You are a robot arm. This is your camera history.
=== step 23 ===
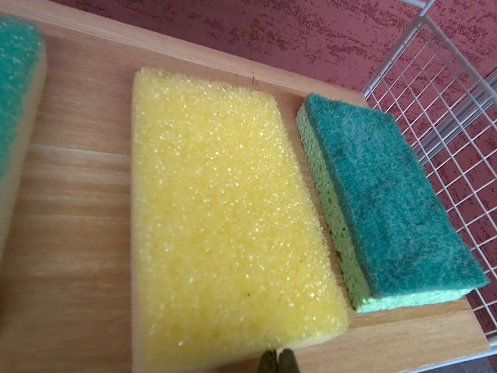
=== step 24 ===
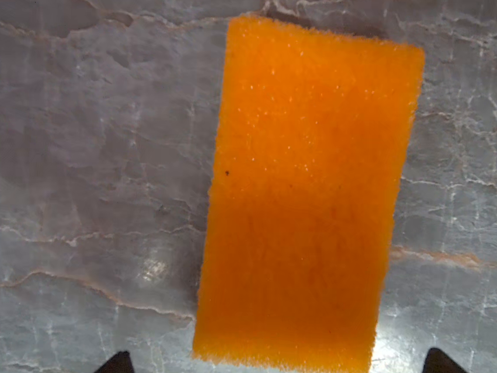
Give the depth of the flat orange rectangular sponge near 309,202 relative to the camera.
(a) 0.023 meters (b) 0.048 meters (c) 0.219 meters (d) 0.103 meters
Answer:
(d)
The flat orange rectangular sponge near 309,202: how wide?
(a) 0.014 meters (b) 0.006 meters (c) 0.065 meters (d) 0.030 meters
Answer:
(c)
